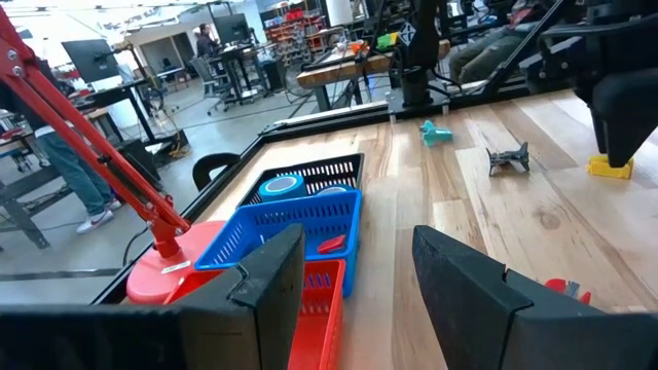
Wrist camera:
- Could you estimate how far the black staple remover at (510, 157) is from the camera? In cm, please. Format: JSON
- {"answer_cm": 44.2}
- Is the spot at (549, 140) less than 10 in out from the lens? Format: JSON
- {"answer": false}
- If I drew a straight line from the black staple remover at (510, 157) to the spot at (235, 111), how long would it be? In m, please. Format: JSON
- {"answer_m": 5.345}
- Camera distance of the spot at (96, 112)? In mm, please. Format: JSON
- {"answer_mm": 3448}
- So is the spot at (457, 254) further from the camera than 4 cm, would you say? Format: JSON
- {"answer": true}
